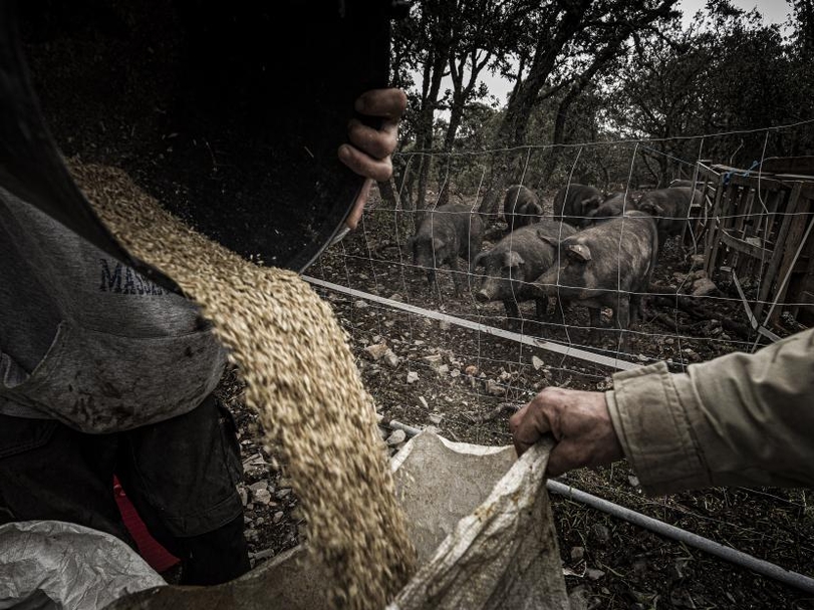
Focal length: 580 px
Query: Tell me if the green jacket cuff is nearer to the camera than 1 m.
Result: Yes.
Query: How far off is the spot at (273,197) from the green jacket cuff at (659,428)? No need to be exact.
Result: About 0.58 m.
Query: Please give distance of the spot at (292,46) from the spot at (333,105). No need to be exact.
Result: About 0.09 m.
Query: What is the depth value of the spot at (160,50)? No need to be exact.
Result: About 0.77 m.
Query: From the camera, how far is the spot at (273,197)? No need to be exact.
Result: About 0.81 m.
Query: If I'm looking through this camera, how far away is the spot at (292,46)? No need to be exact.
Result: About 0.76 m.
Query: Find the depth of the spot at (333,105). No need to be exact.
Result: About 0.79 m.
